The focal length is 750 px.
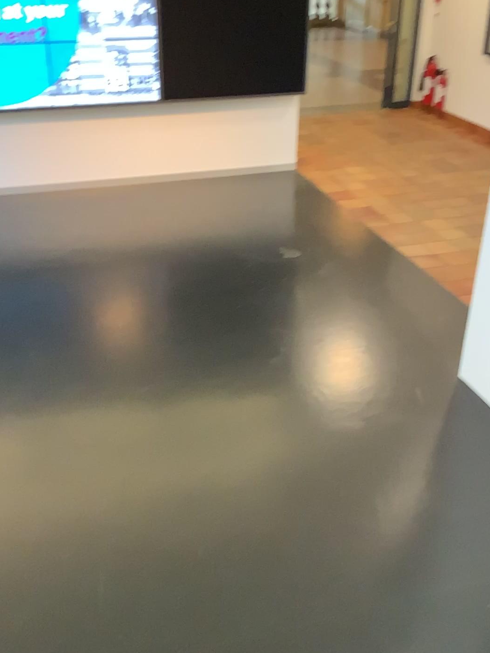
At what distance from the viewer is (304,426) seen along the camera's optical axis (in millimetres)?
4130

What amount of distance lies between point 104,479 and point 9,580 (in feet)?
2.34

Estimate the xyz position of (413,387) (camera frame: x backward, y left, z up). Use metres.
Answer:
(-4.45, -0.99, -0.36)

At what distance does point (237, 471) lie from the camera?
378 centimetres

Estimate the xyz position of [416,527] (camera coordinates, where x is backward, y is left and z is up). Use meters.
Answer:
(-3.45, -0.78, -0.92)

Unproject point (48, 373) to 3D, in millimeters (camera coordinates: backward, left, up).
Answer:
(-4542, 1202, -291)

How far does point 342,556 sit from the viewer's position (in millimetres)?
3290

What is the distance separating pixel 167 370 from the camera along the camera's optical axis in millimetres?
4611

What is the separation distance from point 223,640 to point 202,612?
153 millimetres

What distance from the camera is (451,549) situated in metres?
3.35

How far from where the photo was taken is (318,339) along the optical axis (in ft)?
16.2

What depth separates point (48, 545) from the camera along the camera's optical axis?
331 centimetres

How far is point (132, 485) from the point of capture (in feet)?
12.0

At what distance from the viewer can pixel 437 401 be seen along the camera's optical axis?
171 inches
